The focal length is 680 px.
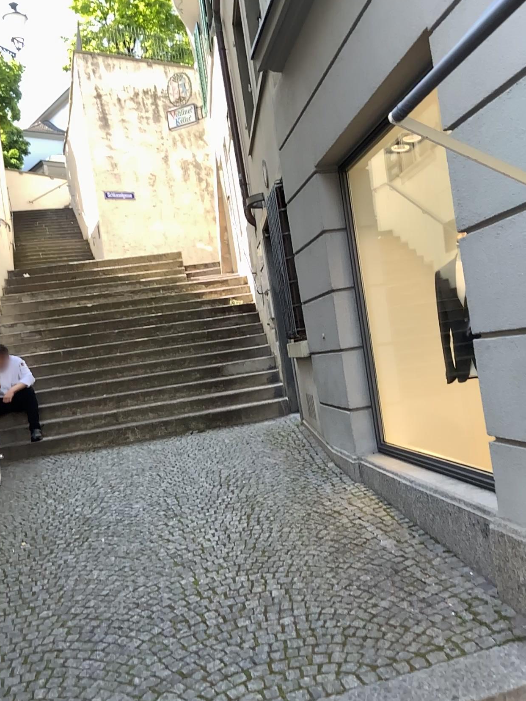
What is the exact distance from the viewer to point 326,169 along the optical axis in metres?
4.35

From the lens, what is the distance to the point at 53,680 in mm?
2559

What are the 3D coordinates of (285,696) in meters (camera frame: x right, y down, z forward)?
(0.07, 1.12, 2.22)

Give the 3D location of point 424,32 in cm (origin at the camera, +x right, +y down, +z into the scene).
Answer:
(65, -128, 269)

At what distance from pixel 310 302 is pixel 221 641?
2.61 metres

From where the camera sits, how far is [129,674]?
2.52 m

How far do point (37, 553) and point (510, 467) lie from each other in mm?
2805

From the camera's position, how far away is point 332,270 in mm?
4512

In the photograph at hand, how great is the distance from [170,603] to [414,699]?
1.31 meters

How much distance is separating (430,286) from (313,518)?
179 centimetres

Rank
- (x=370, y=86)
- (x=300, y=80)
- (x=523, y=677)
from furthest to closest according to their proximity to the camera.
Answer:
(x=300, y=80), (x=370, y=86), (x=523, y=677)

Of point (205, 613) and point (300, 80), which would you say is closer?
point (205, 613)

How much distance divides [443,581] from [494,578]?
9.0 inches

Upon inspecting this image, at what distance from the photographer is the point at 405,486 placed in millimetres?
3601

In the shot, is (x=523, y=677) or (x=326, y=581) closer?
(x=523, y=677)

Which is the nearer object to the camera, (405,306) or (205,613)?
(205,613)

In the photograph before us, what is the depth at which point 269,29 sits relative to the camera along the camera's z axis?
14.5 ft

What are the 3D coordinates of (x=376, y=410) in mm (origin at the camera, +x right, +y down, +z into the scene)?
(758, 399, 4494)

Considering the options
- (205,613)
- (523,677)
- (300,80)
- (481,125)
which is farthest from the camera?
(300,80)

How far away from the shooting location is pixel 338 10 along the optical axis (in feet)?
11.8

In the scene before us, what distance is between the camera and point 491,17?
100 cm

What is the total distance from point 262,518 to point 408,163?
250 centimetres

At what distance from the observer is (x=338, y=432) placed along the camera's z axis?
4.91 m
